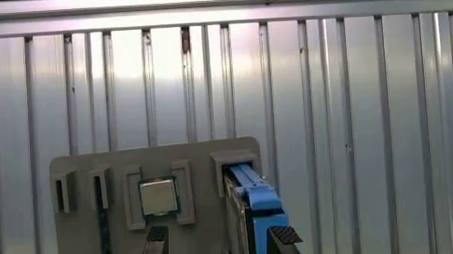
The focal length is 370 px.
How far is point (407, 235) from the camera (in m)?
0.373
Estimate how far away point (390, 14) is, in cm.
38.0
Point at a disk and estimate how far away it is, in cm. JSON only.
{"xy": [252, 207], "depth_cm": 20.9}
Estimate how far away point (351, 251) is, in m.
0.373
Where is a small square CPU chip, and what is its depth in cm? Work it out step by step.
Location: (157, 196)
Endpoints: (156, 179), (161, 214)
Size in the image = √((161 - 156)² + (214 - 179)²) = 35 px
Physical size ≈ 3.4 cm
Depth = focal length · physical size / size in the image = 370 · 3.4 / 35 = 35.9 cm
